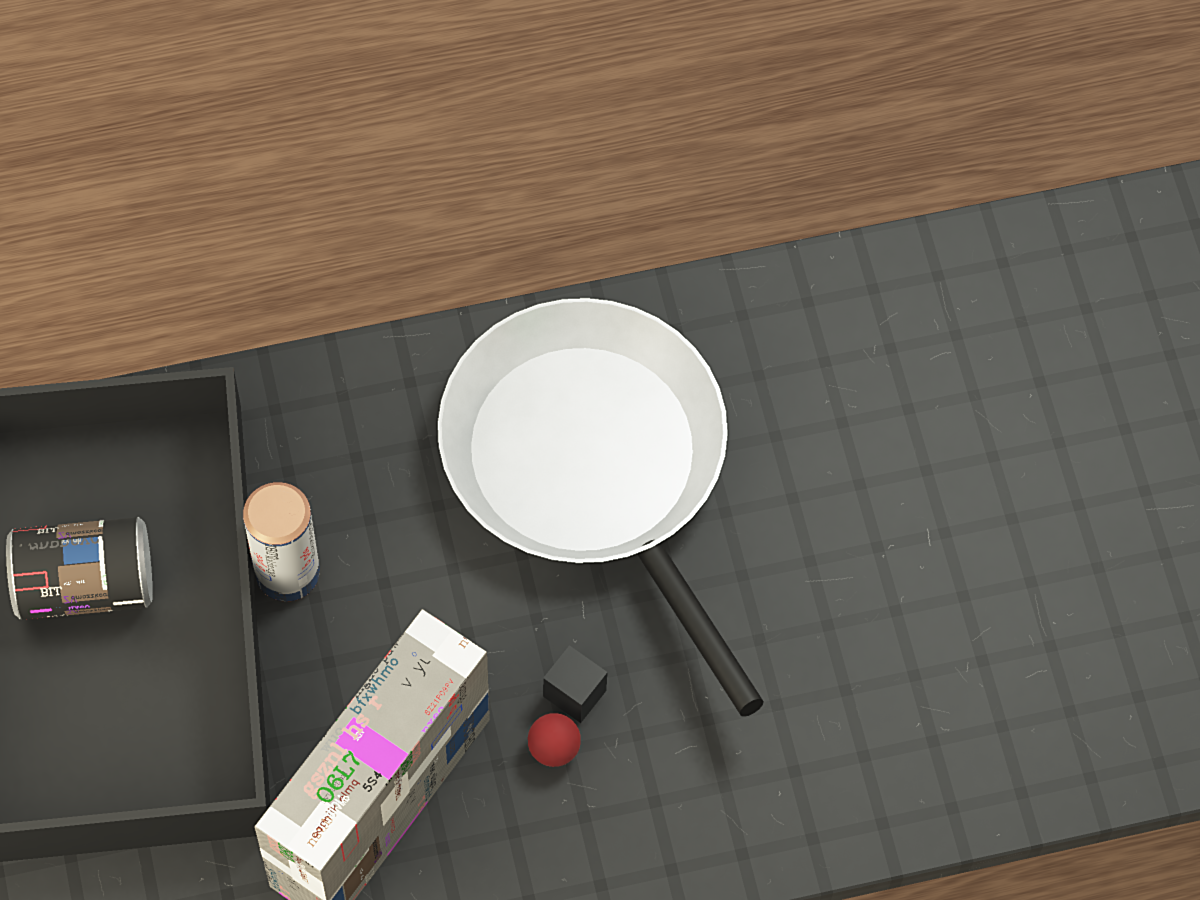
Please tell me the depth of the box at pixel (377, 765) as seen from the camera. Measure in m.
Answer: 2.54
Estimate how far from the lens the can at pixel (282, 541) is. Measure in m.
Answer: 2.64
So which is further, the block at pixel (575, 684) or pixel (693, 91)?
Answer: pixel (693, 91)
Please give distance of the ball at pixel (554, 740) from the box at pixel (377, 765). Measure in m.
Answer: 0.19
